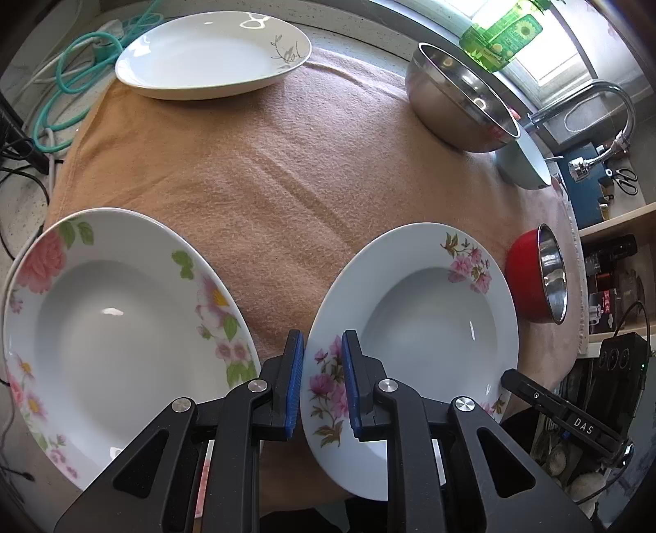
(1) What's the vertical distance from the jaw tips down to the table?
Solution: Approx. 17 mm.
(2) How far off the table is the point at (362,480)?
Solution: Approx. 25 mm.
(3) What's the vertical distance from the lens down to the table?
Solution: Approx. 145 mm.
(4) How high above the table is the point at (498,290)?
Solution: Approx. 24 mm.
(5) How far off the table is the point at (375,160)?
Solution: Approx. 0 mm.
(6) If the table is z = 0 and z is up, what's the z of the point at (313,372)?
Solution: Approx. 25 mm.
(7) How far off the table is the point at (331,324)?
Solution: Approx. 25 mm.
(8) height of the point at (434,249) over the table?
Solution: Approx. 23 mm.
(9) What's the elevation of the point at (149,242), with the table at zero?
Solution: Approx. 27 mm.
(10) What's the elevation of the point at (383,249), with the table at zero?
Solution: Approx. 25 mm.
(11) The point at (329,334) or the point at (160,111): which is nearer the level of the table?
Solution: The point at (160,111).
